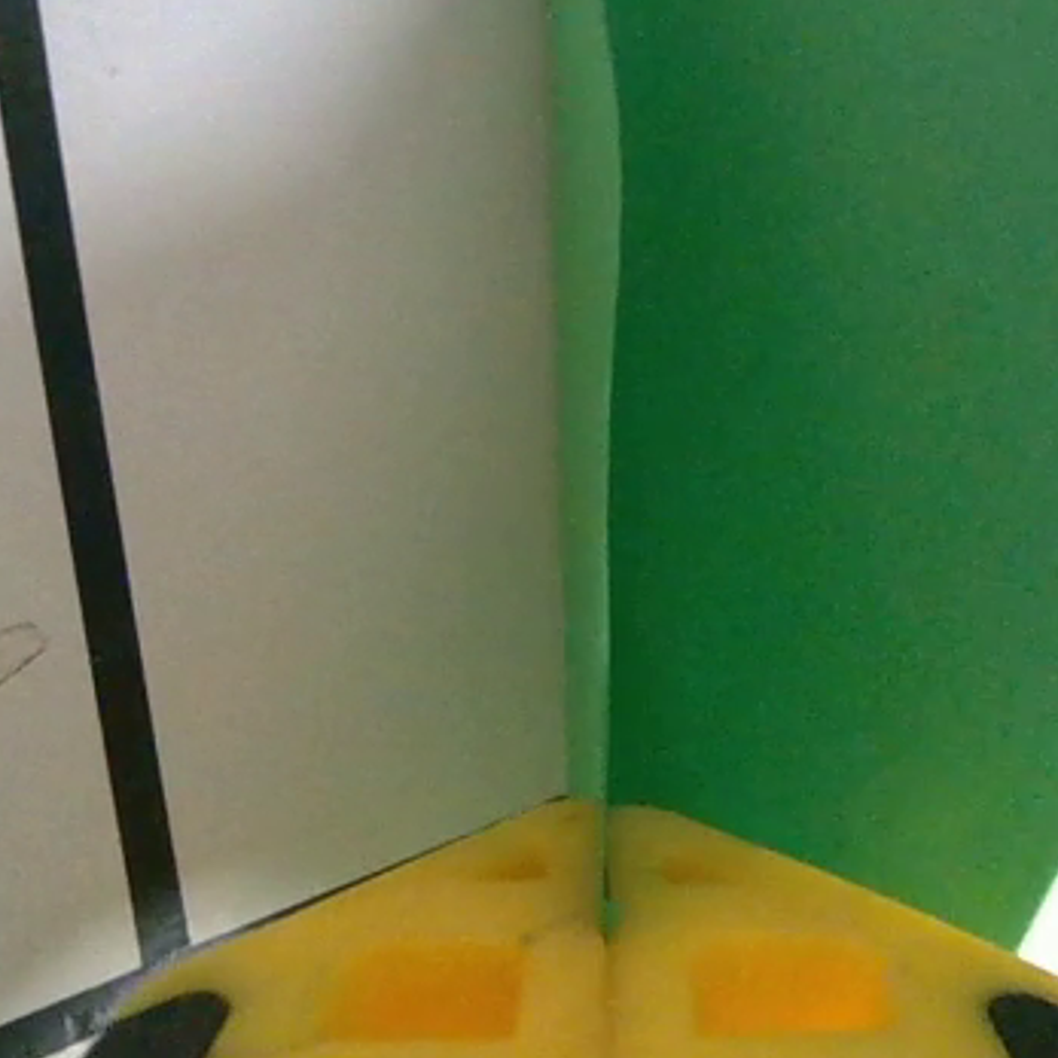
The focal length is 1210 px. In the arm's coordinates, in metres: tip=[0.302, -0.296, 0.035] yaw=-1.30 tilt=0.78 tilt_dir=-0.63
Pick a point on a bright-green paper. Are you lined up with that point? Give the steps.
Bright-green paper: pixel (992, 169)
Where the gripper would land, going straight down: (436, 791)
Error right in the image ≈ 0.022 m
Error up in the image ≈ 0.053 m
Image right, in the arm's axes = (cos(yaw), sin(yaw)) = (cos(-1.30), sin(-1.30)) = (0.267, -0.964)
Image up, in the arm's axes = (-sin(yaw), cos(yaw)) = (0.964, 0.267)
Move = error right × image right + error up × image up = 0.022 × (0.267, -0.964) + 0.053 × (0.964, 0.267) = (0.057, -0.007) m
Goal = tip + move = (0.302, -0.296) + (0.057, -0.007) = (0.359, -0.303) m
Distance to move = √(0.057² + (-0.007)²) = 0.057 m
Lined up (within 0.02 m)? 0.057 ≥ 0.02, so no
